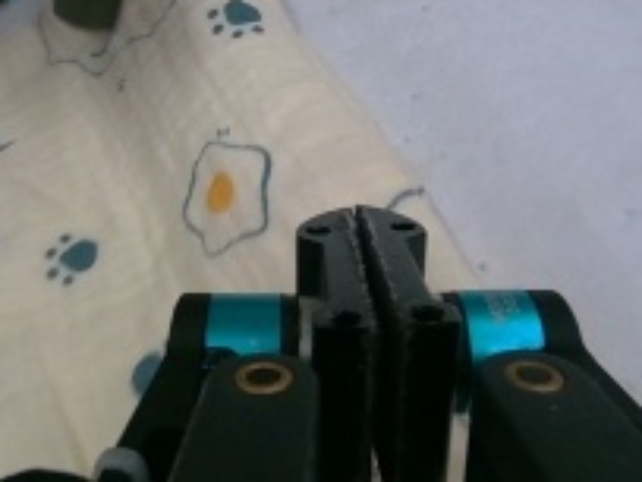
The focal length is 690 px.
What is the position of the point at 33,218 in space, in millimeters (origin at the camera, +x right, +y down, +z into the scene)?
(-86, -7, 200)

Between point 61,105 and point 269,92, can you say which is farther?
point 61,105

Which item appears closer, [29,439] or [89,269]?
[29,439]

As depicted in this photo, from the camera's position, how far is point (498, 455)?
0.219 ft

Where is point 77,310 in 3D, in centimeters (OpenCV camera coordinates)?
(-6.6, 1.9, 18.1)

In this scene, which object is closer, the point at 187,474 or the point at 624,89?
the point at 187,474

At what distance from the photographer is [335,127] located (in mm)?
193

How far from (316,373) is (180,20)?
175mm

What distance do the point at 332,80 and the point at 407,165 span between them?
39 mm

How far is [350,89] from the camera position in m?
0.204

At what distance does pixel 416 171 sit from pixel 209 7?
0.303ft

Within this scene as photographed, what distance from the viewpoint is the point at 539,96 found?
191 millimetres

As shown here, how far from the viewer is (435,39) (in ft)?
0.685

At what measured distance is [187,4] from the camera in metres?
0.225

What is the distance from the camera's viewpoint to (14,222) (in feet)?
0.658

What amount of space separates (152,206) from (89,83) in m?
0.061

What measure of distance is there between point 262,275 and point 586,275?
78 millimetres

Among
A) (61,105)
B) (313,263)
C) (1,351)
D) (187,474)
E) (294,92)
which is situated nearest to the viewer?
(187,474)

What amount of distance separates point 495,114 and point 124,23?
12.9cm

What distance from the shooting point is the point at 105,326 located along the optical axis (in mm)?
177

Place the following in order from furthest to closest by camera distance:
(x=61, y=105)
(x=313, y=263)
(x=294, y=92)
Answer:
(x=61, y=105) → (x=294, y=92) → (x=313, y=263)

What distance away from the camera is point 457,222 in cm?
17.5

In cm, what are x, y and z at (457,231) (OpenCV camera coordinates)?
(3.4, -0.2, 17.4)
